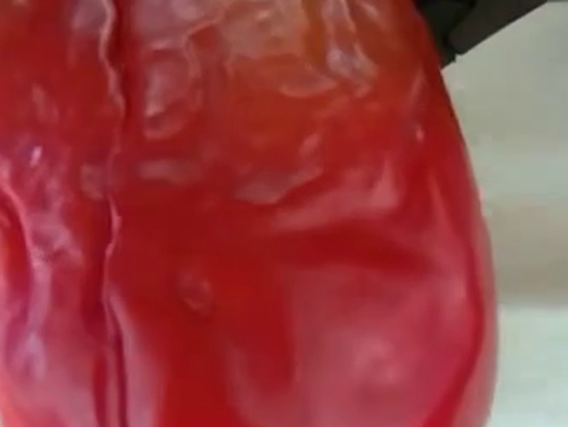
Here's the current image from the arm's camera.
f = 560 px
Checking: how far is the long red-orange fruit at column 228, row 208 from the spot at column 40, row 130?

roughly 22 mm

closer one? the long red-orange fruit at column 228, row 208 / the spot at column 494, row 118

the long red-orange fruit at column 228, row 208

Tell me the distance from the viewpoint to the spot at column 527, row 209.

roughly 148 mm

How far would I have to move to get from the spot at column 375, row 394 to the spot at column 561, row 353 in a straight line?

roughly 92 mm

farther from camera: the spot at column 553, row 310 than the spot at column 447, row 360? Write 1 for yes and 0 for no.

1

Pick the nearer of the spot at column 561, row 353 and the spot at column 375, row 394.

the spot at column 375, row 394

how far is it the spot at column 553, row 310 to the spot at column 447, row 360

roughly 89 mm

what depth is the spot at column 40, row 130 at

roughly 60 mm

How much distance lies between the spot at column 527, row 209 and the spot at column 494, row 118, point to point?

roughly 29 mm

